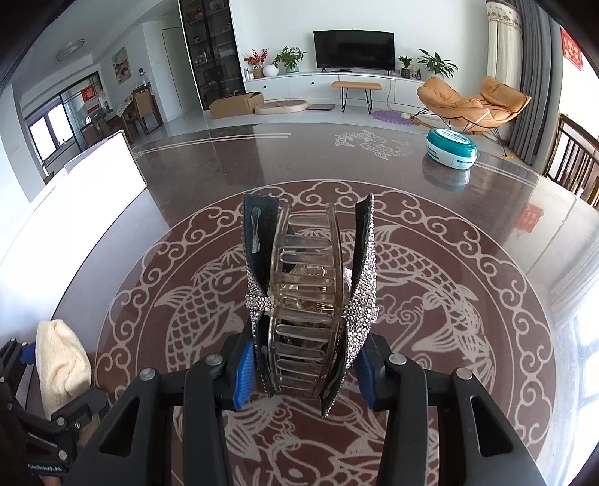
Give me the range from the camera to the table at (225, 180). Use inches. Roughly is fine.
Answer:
10 in.
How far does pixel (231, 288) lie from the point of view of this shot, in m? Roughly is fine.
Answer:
I'd say 0.15 m.
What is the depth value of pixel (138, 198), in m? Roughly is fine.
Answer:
Roughly 0.27 m from the viewpoint.
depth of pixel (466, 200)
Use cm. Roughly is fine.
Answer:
19 cm.
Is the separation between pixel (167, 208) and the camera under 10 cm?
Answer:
Nope
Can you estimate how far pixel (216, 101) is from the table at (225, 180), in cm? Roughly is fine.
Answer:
Looks like 289 cm.
